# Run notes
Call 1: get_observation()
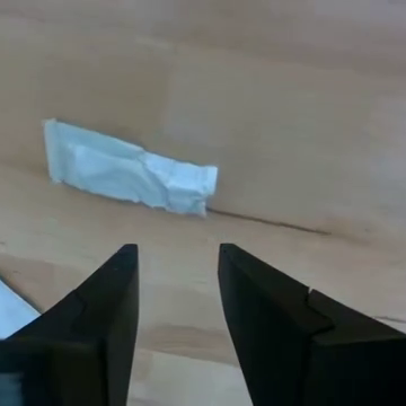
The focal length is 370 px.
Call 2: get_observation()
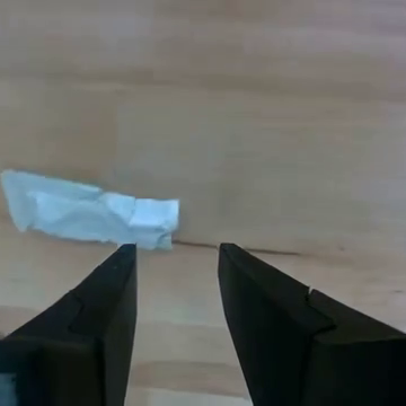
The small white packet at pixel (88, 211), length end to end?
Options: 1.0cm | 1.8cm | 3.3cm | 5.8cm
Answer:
5.8cm
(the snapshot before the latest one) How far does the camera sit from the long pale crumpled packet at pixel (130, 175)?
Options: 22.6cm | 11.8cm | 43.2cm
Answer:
11.8cm
